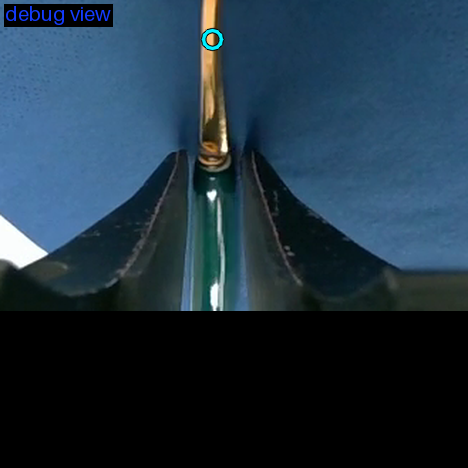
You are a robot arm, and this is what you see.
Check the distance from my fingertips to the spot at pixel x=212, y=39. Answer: From the end effector fingertips to the spot at pixel x=212, y=39 it is 4.2 centimeters.
